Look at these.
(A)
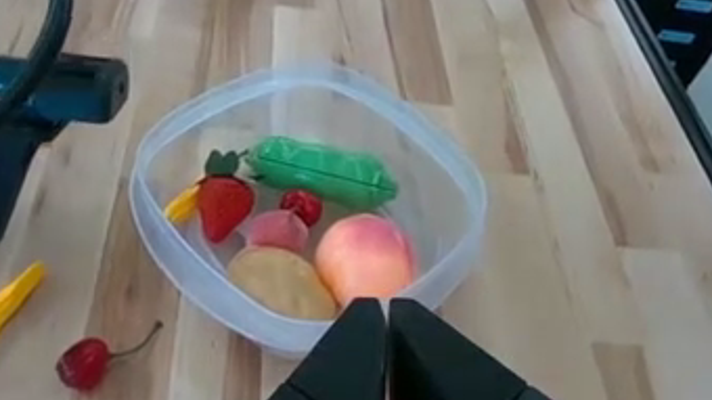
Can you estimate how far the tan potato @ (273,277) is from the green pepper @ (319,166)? about 87 millimetres
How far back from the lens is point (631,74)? about 563 millimetres
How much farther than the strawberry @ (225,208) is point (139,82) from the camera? about 91 millimetres
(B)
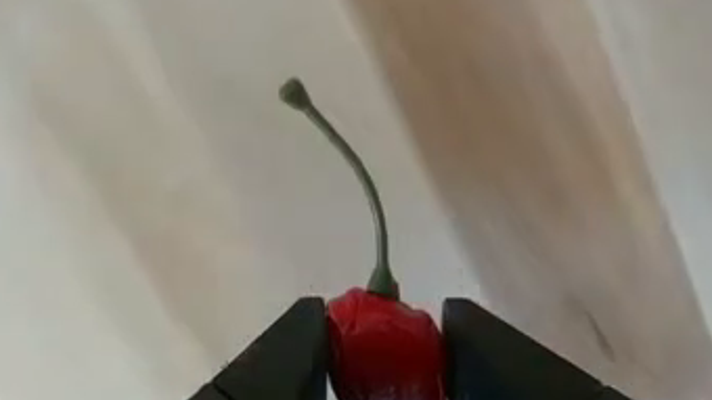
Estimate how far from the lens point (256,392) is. about 70 millimetres
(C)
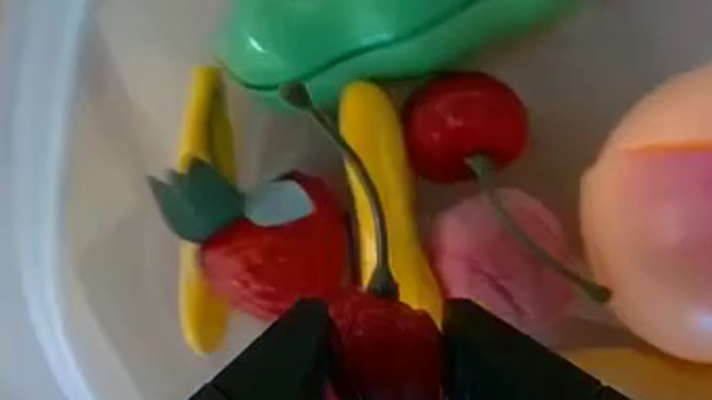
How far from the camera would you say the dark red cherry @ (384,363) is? about 95 millimetres
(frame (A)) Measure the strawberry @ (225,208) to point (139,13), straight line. about 219 millimetres
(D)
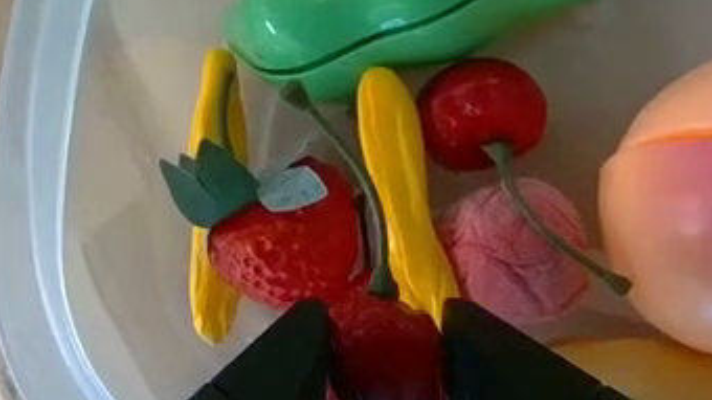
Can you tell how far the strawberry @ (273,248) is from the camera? about 124 millimetres
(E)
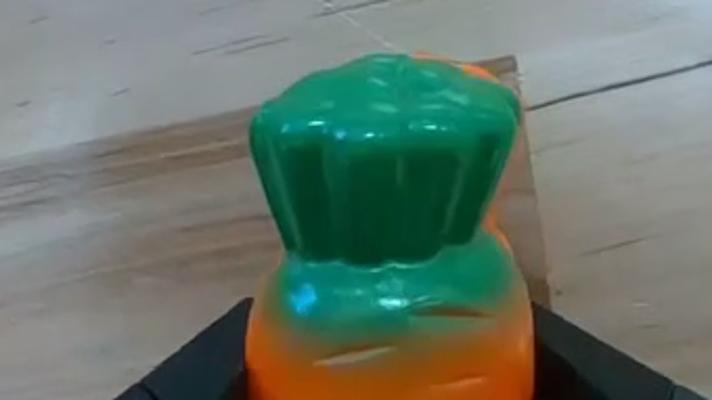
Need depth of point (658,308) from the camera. about 117 millimetres
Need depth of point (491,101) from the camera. about 77 millimetres
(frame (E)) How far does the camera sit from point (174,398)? about 67 millimetres
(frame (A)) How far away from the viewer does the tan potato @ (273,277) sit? about 327 millimetres
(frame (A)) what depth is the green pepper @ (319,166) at about 390 millimetres
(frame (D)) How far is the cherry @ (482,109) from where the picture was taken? about 118 millimetres
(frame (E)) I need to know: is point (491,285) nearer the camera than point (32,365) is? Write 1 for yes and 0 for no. 1
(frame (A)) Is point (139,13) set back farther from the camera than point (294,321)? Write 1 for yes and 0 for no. 1
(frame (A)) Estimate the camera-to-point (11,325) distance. about 326 millimetres
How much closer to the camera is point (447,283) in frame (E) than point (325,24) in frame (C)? 46 millimetres
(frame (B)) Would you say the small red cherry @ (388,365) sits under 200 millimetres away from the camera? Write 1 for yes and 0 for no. 1
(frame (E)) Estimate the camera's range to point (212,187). about 116 millimetres
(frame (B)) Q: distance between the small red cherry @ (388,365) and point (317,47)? about 77 millimetres
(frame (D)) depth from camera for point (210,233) about 132 millimetres
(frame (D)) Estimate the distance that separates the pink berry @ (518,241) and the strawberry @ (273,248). about 44 millimetres
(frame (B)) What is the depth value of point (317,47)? about 145 millimetres
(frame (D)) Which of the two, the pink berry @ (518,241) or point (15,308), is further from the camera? point (15,308)
